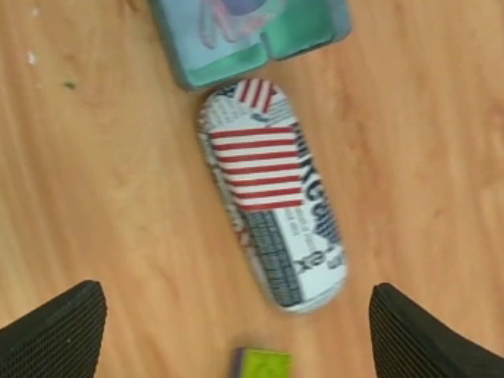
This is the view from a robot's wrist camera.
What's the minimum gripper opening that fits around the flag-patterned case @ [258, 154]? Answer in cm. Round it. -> It measures about 6 centimeters.
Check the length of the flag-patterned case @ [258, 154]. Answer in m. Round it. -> It's 0.16 meters long.
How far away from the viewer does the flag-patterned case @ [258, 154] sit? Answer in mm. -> I'd estimate 398 millimeters.
